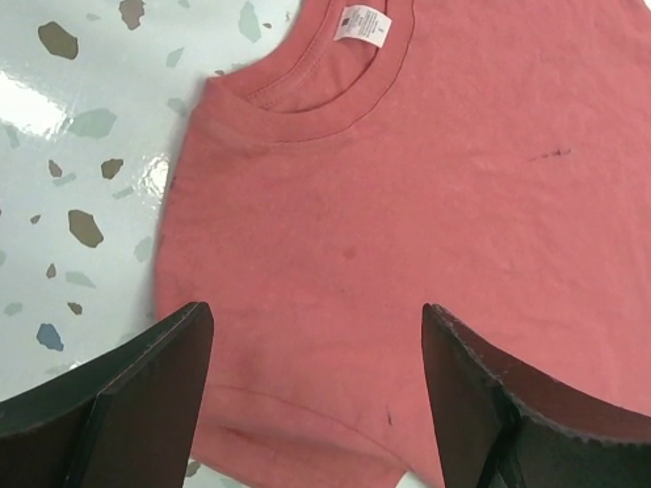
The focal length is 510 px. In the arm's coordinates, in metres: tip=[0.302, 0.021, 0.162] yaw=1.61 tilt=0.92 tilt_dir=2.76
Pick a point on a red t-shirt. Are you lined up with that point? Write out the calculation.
Red t-shirt: at (528, 164)
Spot straight below the gripper: (192, 264)
Gap right in the image ≈ 0.265 m
Gap up in the image ≈ 0.069 m
Image right, in the arm's axes = (cos(yaw), sin(yaw)) = (cos(1.61), sin(1.61)) = (-0.039, 0.999)
Image up, in the arm's axes = (-sin(yaw), cos(yaw)) = (-0.999, -0.039)
Move = gap right × image right + gap up × image up = 0.265 × (-0.039, 0.999) + 0.069 × (-0.999, -0.039) = (-0.079, 0.262) m
Goal = tip + move = (0.302, 0.021) + (-0.079, 0.262) = (0.223, 0.283) m
Length of the move = √((-0.079)² + 0.262²) = 0.274 m
Lined up (within 0.02 m)? 0.274 ≥ 0.02, so no
